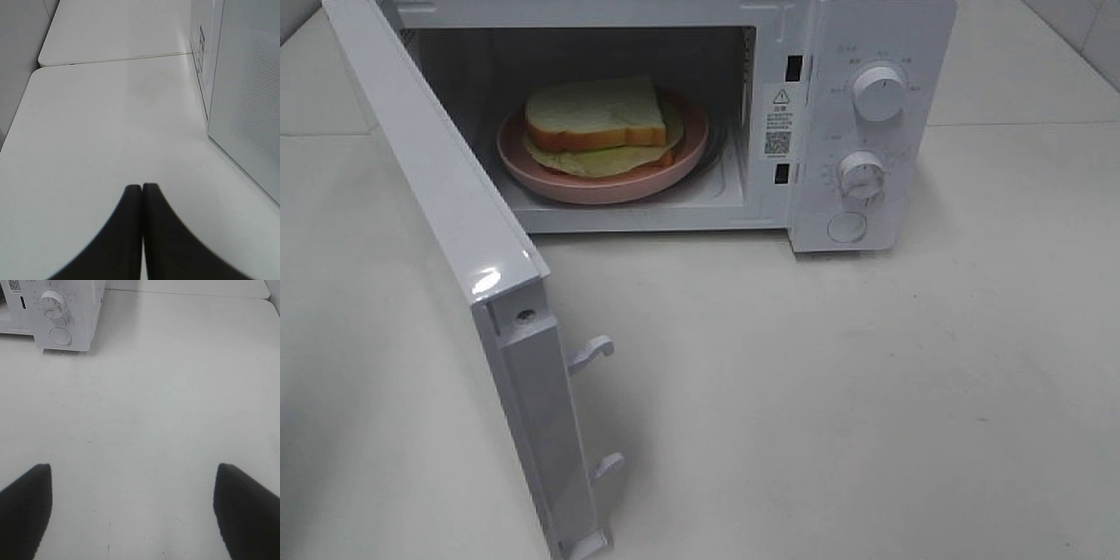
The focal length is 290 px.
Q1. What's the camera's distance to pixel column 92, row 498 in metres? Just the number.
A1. 0.366

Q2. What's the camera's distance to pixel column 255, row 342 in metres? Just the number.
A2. 0.581

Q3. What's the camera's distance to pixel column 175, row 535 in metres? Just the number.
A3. 0.345

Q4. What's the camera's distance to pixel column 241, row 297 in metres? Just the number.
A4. 0.683

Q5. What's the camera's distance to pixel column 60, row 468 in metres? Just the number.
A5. 0.389

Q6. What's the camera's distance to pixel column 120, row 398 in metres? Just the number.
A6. 0.469

